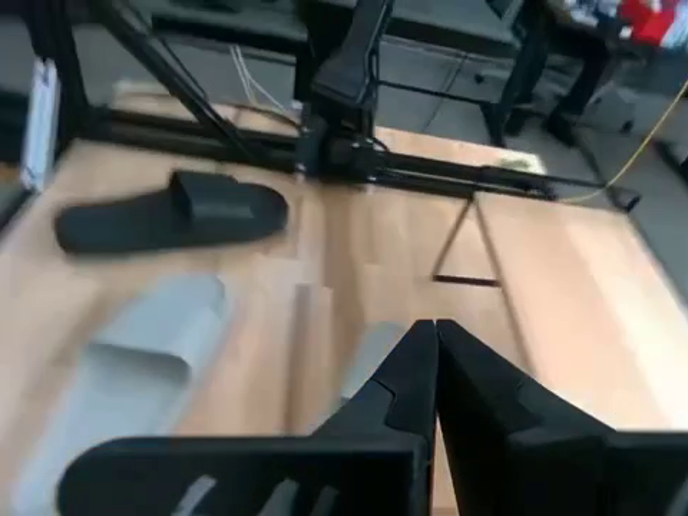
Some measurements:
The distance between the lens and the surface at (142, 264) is 0.55 m.
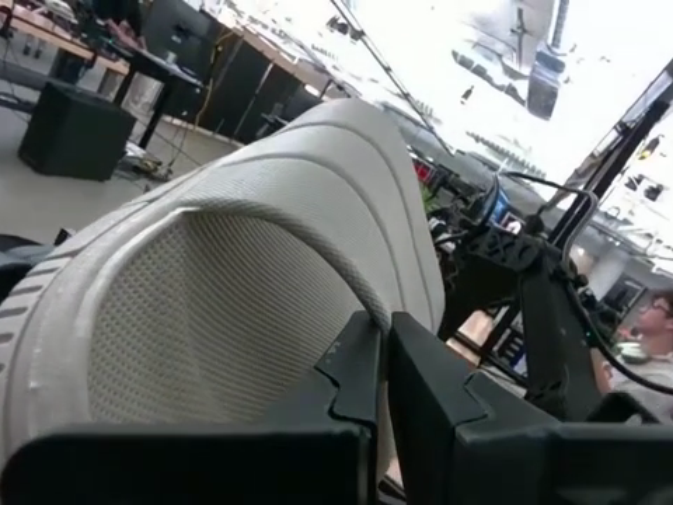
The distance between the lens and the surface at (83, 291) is 0.09 m.
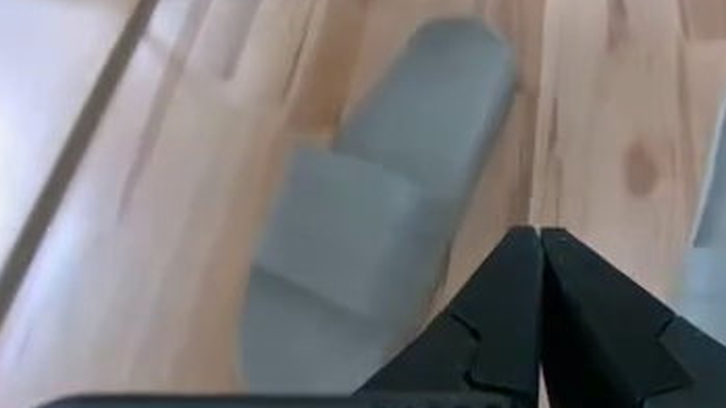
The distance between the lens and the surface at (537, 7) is 0.46 m.
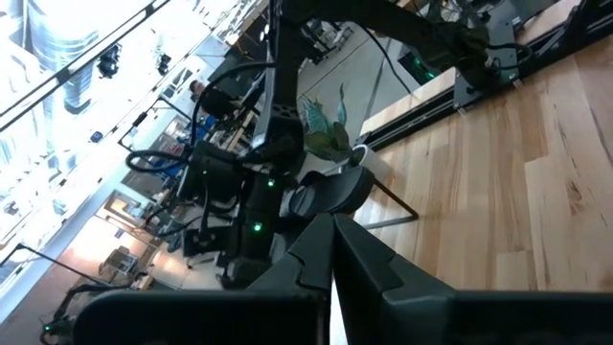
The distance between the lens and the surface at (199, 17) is 4.75 m.
